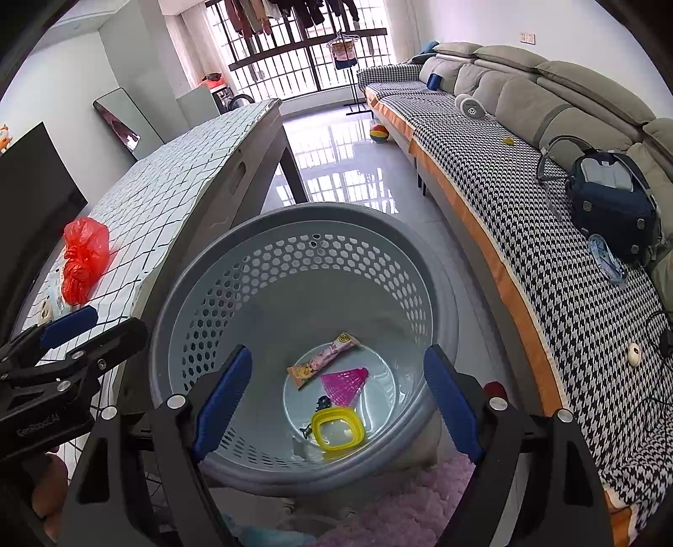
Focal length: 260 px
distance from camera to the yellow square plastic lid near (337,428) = 13.5 inches.
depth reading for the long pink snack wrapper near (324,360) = 16.0 inches.
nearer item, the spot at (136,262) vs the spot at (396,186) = The spot at (136,262).
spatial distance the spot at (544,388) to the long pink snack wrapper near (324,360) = 18.4 inches.
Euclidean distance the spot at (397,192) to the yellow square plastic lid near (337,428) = 55.3 inches.
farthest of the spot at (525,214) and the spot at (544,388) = The spot at (525,214).
